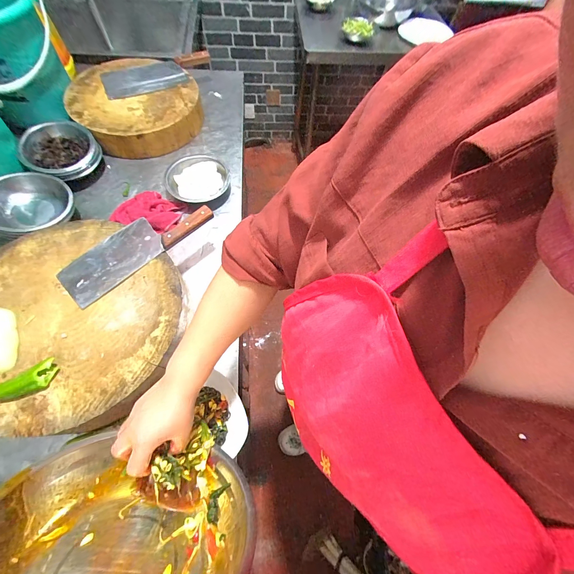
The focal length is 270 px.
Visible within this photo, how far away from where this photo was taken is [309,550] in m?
0.964

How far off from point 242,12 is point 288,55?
0.858 ft

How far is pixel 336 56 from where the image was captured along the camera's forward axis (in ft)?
3.442

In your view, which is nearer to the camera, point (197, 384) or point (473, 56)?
point (473, 56)

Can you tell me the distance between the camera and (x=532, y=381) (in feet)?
0.444

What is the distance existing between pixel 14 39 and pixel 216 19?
0.945m

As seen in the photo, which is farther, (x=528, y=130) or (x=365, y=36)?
(x=365, y=36)

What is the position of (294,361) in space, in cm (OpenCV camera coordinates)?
(0.8, 7.6, 27.4)

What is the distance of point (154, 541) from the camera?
0.333 meters

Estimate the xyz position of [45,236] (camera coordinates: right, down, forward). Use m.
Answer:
(-0.471, -0.098, 0.522)

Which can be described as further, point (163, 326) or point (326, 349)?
point (163, 326)

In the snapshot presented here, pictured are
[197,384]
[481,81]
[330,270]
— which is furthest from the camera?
[197,384]

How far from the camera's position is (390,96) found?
0.176 metres

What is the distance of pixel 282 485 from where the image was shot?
1084 mm

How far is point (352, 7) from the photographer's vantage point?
112.7 centimetres

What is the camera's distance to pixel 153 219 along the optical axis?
622mm

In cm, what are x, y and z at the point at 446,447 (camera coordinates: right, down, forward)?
(9.3, 9.4, 15.6)

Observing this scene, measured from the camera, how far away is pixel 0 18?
0.560 m

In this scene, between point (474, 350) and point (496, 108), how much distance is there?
127mm

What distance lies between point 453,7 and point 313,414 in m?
1.982

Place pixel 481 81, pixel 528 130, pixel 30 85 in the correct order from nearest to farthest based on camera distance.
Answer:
pixel 528 130, pixel 481 81, pixel 30 85

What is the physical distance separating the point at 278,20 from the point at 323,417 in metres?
1.653

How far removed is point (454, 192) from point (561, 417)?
0.384 feet
